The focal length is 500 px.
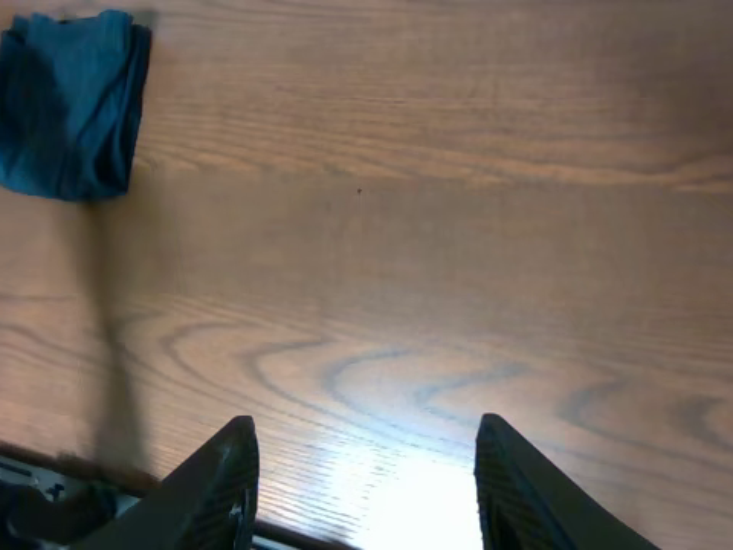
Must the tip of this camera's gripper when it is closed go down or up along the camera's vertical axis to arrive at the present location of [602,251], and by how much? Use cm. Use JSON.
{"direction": "up", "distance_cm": 5.7}

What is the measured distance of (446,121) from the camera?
525 mm

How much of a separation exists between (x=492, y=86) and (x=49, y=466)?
694 millimetres

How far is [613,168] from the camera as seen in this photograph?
1.537ft

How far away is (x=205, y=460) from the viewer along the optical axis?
76 millimetres

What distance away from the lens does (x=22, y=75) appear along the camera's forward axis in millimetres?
674

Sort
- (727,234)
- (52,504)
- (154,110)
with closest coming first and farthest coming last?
(727,234) → (52,504) → (154,110)

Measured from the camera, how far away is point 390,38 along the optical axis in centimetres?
55.9

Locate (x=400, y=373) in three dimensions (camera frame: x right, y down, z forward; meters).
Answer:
(0.035, 0.099, 0.500)

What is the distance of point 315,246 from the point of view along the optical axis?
54.9 centimetres

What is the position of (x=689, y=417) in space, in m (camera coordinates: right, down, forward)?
(0.276, 0.122, 0.421)

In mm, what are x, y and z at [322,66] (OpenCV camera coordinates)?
(-51, -245, 580)

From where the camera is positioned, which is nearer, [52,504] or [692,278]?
[692,278]

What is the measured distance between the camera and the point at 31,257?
2.218ft

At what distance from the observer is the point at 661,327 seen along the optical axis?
0.437m

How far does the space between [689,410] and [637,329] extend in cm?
7.8

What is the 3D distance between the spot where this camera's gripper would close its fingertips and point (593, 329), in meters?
0.415

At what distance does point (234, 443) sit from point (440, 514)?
17.47 inches

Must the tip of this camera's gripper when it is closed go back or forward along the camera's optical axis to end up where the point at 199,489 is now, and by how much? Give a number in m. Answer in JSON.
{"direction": "back", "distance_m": 0.026}

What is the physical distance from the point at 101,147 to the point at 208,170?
0.149 m

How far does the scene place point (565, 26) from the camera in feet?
1.644

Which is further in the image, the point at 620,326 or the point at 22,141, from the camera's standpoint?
the point at 22,141

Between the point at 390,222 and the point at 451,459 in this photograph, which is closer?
the point at 451,459

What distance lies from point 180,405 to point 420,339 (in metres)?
0.292

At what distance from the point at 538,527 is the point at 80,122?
0.726m

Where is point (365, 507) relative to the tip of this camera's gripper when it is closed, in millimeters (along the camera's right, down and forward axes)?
(0, 197, 397)

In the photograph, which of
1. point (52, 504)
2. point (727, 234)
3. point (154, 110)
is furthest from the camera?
point (154, 110)
